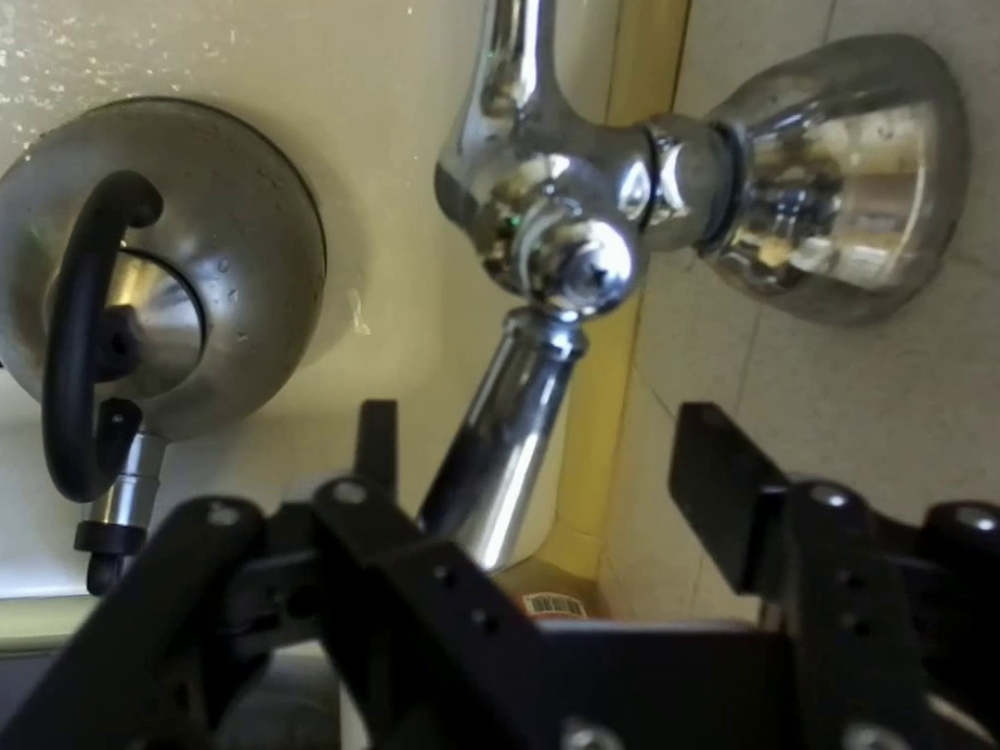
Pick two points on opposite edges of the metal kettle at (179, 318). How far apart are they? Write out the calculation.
True size: about 17.7 cm
Opposite edges: (18, 382), (327, 261)
Size in the image = sqrt((327 - 18)^2 + (382 - 261)^2) = 332 px
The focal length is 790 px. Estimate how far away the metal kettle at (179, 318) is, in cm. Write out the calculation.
Distance = focal length * true size / size in the image = 790 * 17.7 / 332 = 42.1 cm
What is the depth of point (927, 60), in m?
0.18
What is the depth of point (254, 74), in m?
0.46
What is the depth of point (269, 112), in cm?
46.8
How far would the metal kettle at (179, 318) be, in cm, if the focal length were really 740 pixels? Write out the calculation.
Distance = focal length * true size / size in the image = 740 * 17.7 / 332 = 39.5 cm
